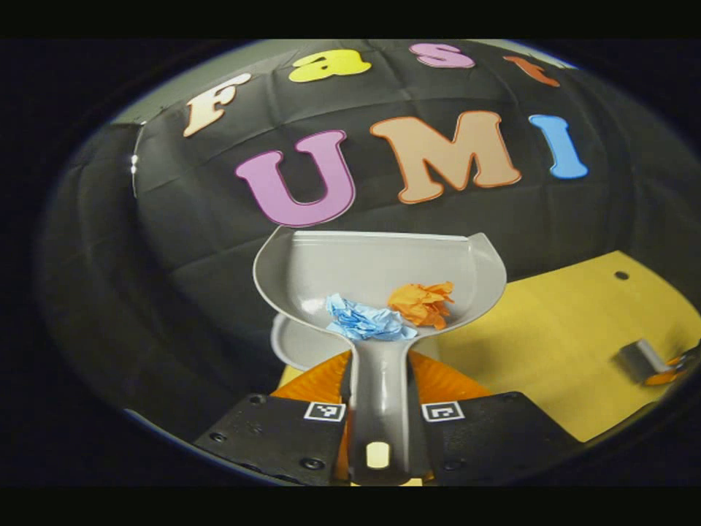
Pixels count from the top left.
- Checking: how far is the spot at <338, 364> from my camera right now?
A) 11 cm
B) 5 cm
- A
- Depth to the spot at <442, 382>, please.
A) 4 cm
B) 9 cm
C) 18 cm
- B
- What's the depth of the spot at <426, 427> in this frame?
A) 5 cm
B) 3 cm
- A
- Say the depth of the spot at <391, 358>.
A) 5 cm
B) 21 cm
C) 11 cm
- C
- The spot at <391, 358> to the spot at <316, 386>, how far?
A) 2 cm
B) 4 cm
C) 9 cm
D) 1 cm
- B
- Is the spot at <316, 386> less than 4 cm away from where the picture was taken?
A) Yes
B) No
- B
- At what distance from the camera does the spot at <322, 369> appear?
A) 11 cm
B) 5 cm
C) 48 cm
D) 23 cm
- A
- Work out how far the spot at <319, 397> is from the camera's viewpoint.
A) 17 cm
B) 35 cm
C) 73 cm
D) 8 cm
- D
